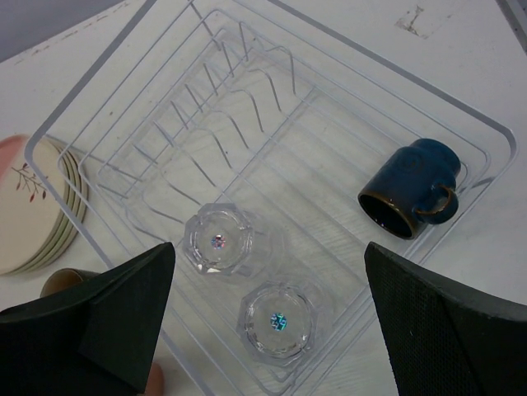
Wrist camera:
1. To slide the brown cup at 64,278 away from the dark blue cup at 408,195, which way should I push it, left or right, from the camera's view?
left
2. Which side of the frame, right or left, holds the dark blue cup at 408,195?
right
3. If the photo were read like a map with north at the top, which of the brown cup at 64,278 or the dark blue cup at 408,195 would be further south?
the brown cup
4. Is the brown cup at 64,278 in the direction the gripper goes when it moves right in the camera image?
no
